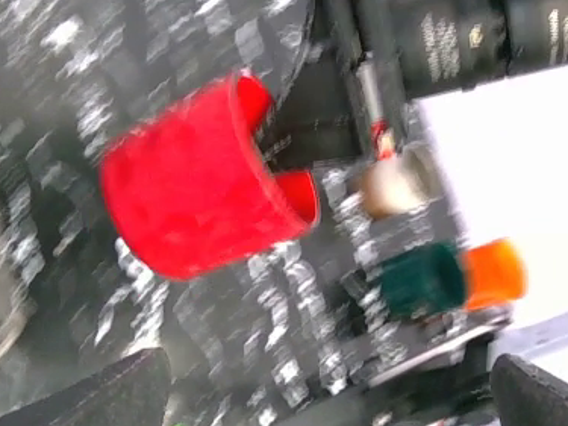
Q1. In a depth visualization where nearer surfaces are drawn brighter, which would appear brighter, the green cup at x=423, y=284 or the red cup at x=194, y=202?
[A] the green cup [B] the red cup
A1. [B]

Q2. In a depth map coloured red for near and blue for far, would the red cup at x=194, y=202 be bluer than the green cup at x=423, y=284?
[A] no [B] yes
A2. [A]

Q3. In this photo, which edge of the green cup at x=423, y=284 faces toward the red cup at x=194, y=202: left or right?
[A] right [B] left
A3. [B]

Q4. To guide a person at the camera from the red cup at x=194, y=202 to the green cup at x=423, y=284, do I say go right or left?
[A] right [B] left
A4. [A]

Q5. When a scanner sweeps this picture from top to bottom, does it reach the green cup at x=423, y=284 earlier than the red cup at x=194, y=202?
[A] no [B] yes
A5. [A]

